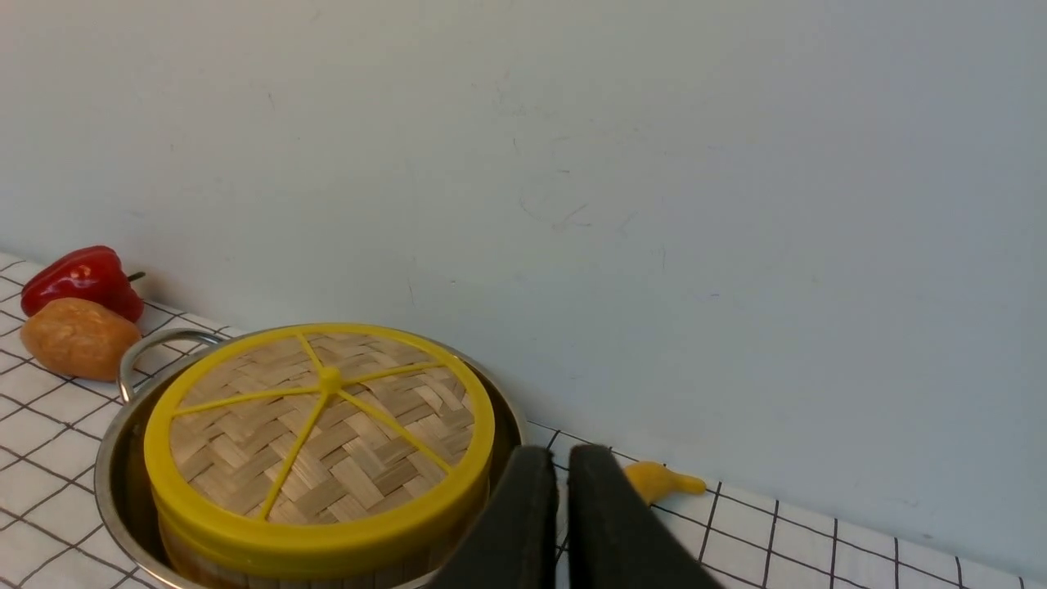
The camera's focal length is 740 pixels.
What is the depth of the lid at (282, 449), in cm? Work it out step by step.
Actual size ≈ 21.3 cm
Edge pixels: (145, 449), (490, 449)
Size in the image = 490 - 145 = 345 px
Depth = focal length × actual size / size in the image = 740 × 21.3 / 345 = 45.7 cm
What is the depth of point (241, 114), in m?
0.630
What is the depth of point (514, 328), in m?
0.638
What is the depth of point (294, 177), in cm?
64.0
